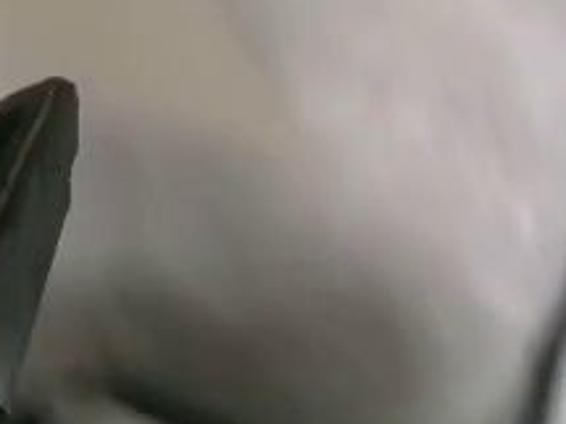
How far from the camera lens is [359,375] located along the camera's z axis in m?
0.764

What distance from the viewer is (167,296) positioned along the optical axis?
0.786m

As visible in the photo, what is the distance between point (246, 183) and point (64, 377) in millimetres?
240

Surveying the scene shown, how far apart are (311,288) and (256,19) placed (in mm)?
249

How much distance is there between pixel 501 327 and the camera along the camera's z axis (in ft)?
2.443

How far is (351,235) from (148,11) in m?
0.283

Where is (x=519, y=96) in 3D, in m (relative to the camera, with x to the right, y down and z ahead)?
(0.210, -0.103, 0.743)

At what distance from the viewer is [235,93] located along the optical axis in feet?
2.564

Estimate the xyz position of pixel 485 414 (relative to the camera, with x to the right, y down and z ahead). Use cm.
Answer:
(17.5, 17.3, 74.8)

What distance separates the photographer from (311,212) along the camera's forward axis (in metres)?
0.765

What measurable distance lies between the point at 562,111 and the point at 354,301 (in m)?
0.246

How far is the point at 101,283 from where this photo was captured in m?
0.799

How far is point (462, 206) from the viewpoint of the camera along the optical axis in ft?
2.452

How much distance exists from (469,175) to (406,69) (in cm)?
11.1

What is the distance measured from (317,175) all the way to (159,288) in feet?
0.570

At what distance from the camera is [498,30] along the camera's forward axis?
760mm

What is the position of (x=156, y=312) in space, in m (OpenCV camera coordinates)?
(-0.111, 0.087, 0.789)

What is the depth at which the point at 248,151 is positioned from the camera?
2.545 ft
